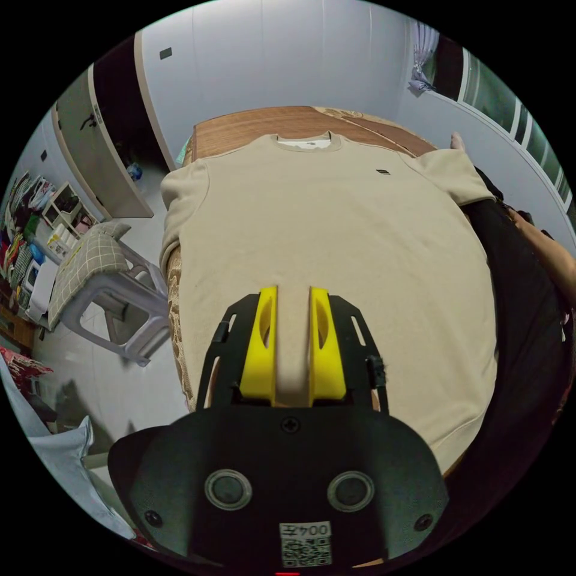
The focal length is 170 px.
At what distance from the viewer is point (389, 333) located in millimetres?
177

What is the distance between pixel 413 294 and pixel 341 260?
11.5 centimetres

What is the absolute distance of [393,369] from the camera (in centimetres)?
16.0

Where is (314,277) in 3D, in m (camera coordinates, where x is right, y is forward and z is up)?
(0.028, 0.203, 0.020)

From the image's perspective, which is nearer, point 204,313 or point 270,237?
point 204,313

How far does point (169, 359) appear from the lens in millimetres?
713

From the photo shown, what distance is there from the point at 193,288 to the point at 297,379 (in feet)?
0.51

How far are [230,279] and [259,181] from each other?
22.3 cm

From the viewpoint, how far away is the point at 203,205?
252 millimetres

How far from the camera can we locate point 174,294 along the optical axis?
0.711 ft

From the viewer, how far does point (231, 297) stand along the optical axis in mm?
185

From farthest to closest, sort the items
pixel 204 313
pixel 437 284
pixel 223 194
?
pixel 223 194 > pixel 437 284 > pixel 204 313

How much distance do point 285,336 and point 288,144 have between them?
0.54 metres

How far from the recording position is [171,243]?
0.24 metres

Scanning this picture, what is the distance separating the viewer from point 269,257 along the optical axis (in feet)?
0.70

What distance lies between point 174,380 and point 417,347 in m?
0.97

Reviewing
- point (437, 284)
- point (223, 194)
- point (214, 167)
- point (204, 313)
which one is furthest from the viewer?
point (214, 167)

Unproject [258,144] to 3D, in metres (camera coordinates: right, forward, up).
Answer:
(-0.092, 0.368, 0.426)

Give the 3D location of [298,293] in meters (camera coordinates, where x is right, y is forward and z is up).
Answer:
(0.009, 0.194, 0.001)

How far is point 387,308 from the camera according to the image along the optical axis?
0.19 m

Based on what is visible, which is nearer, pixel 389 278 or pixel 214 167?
pixel 389 278

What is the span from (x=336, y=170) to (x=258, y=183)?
18.3 centimetres

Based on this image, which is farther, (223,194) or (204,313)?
(223,194)
